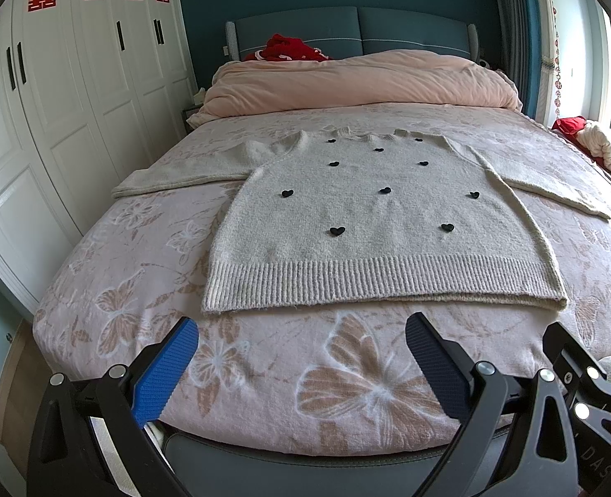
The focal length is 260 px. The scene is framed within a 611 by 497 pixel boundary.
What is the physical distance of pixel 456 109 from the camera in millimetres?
883

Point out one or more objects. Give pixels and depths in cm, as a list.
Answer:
- rolled pink duvet (359, 80): 85.5 cm
- bed (93, 271): 31.4 cm
- red garment (288, 49): 106.7 cm
- cream knit sweater (366, 220): 32.6 cm

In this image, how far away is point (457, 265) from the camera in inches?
9.90

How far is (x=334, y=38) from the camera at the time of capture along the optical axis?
130.7cm

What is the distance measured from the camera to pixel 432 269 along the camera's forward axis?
0.253m

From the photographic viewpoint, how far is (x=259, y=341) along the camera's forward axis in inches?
9.03

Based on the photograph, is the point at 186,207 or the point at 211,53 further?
the point at 211,53

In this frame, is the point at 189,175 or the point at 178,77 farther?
the point at 178,77

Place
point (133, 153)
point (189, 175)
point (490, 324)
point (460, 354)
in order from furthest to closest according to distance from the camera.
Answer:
point (133, 153) > point (189, 175) > point (490, 324) > point (460, 354)

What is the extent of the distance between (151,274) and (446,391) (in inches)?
13.81

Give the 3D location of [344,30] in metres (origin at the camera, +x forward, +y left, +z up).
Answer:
(1.273, -0.281, 1.507)

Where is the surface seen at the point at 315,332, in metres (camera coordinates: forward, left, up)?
(0.232, -0.009, -0.079)

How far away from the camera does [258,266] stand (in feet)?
0.932

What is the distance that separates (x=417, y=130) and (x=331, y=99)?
16.61 inches

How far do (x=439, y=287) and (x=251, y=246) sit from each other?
0.732ft

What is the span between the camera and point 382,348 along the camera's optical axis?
0.212m

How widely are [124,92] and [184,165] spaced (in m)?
1.078

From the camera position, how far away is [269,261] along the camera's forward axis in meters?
0.289
